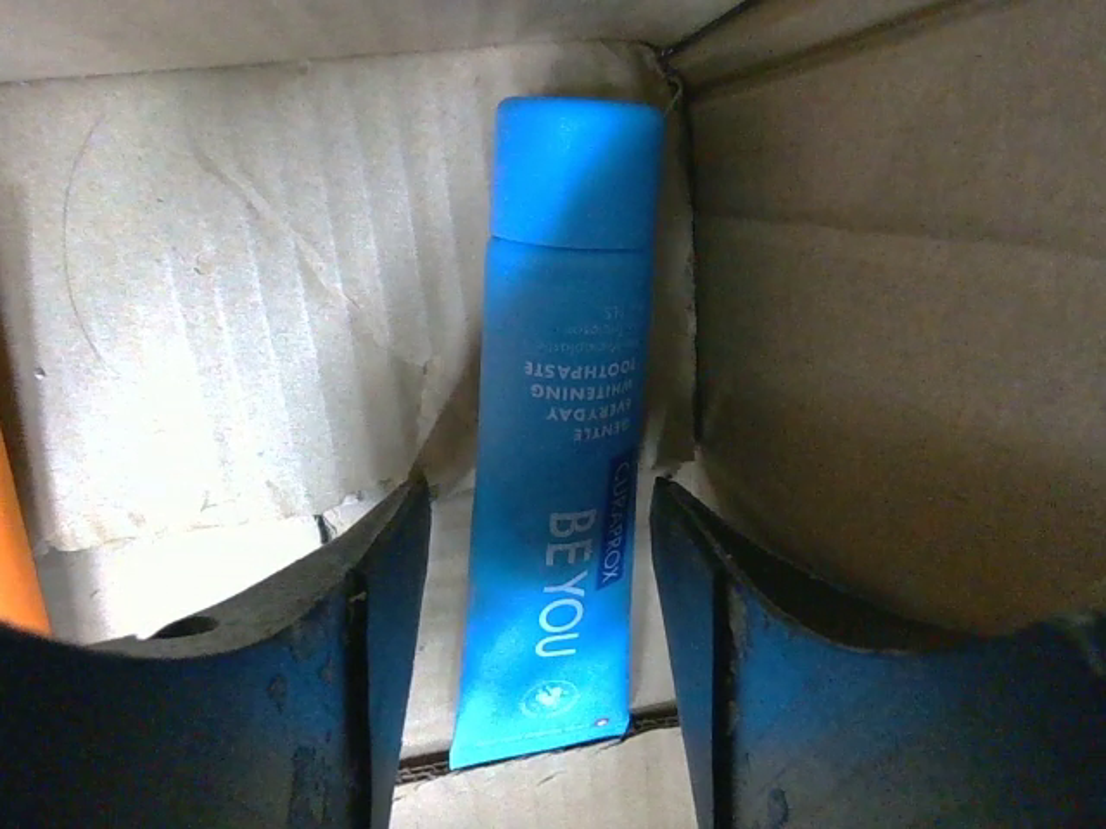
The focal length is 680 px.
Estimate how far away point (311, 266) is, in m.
0.13
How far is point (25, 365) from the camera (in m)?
0.13
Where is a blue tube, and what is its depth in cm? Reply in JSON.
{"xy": [578, 163], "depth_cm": 11.1}
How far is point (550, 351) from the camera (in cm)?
12.0
